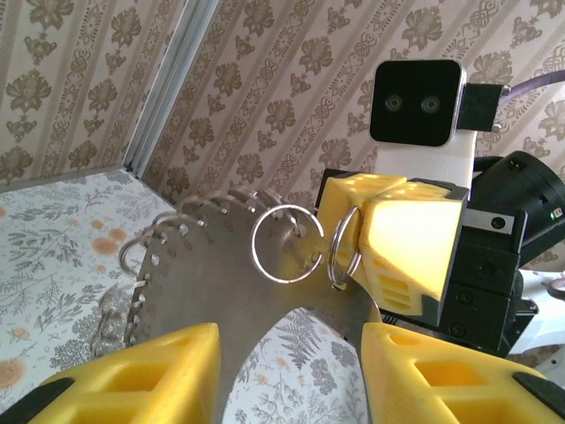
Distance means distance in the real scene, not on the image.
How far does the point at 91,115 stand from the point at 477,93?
0.693m

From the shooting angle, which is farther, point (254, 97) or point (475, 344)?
point (254, 97)

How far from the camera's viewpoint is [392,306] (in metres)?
0.128

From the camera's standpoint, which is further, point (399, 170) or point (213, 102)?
point (213, 102)

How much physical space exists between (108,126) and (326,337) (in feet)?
2.071

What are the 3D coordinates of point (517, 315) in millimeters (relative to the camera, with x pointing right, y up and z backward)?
(176, -78, -258)

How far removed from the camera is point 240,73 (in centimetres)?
72.2

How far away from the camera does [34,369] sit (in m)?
0.379

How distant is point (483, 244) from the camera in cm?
16.4

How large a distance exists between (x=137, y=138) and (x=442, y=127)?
2.574 ft

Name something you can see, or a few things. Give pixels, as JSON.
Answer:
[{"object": "curved silvery plate", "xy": [221, 291]}]

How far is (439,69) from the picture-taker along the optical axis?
163 millimetres

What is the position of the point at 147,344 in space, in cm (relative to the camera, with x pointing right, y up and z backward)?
(-3.1, -3.0, -7.8)

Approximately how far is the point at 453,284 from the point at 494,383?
0.340 feet

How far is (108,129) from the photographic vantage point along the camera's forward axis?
72.3 cm

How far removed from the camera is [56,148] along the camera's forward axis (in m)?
0.638

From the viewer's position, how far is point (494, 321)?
0.147m

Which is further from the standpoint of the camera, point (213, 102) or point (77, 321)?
point (213, 102)
